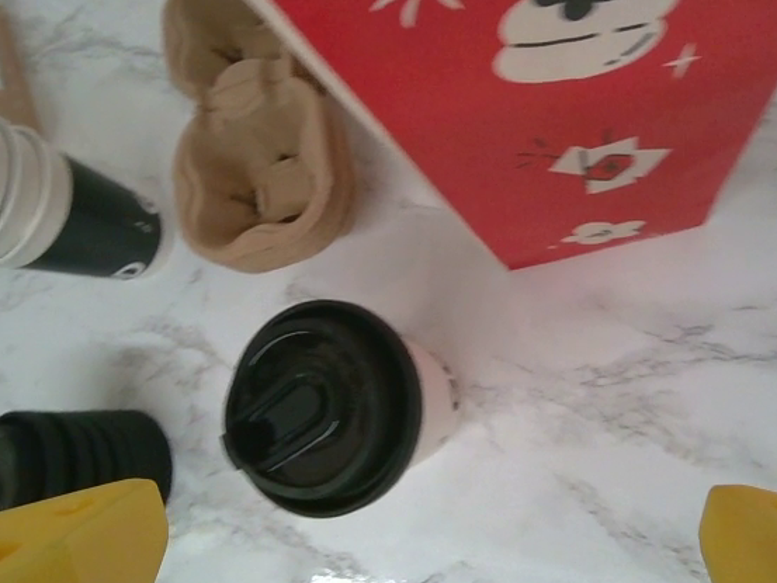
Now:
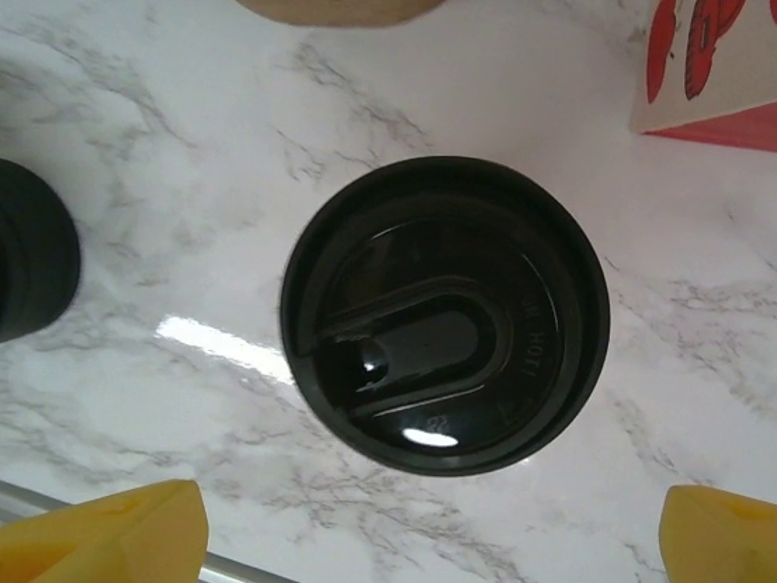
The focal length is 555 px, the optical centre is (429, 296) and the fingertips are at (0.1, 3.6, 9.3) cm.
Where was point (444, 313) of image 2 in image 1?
[298, 388]
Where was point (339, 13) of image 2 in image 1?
[280, 256]
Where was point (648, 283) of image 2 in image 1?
[558, 375]
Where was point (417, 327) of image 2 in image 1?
[286, 401]
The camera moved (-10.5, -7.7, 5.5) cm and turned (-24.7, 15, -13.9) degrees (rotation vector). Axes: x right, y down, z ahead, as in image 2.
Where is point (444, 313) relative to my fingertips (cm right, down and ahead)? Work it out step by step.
In image 1: (298, 388)
Lens distortion: small
Without the rotation = (298, 388) rotated by (24.7, -15, 13.9) degrees = (131, 82)
Shift in x = 131 − 444 = -313 px
Pixels from centre = 131 − 429 = -298 px
Depth = (focal length × move right − pixels from centre × move ahead) / shift = (555 × (-10.5) − (-298) × 5.5) / (-313) = (-5827.5 − (-1639)) / (-313) = -4188.5 / (-313) = 13.4 cm
Right of the camera = (x − centre x) × depth / focal length = (444 − 429) × 13.4 / 555 = 0.4 cm
Down from the camera = (y − centre y) × depth / focal length = (313 − 296) × 13.4 / 555 = 0.4 cm
Offset = (right, down, depth) − fingertips = (0.4, 0.4, 13.4) − (0.1, 3.6, 9.3) = (0.3, -3.2, 4.1) cm
Between the fingers? no
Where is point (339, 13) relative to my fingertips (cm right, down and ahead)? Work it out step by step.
In image 1: (280, 256)
Lens distortion: small
Without the rotation = (280, 256) rotated by (24.7, -15, 13.9) degrees = (119, -101)
Shift in x = 119 − 339 = -220 px
Pixels from centre = 119 − 429 = -310 px
Depth = (focal length × move right − pixels from centre × move ahead) / shift = (555 × (-10.5) − (-310) × 5.5) / (-220) = (-5827.5 − (-1705)) / (-220) = -4122.5 / (-220) = 18.7 cm
Right of the camera = (x − centre x) × depth / focal length = (339 − 429) × 18.7 / 555 = -3.0 cm
Down from the camera = (y − centre y) × depth / focal length = (13 − 296) × 18.7 / 555 = -9.5 cm
Offset = (right, down, depth) − fingertips = (-3.0, -9.5, 18.7) − (0.1, 3.6, 9.3) = (-3.1, -13.1, 9.4) cm
Between the fingers? no
